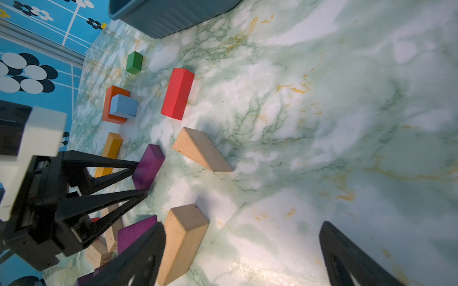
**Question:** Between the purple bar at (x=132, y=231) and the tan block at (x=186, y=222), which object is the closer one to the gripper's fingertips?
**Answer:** tan block

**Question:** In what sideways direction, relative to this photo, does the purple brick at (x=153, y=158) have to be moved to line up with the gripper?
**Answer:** right

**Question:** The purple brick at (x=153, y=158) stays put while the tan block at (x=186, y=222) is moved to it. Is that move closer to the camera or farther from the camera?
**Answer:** farther

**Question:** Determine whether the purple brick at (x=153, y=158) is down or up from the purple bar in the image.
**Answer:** up

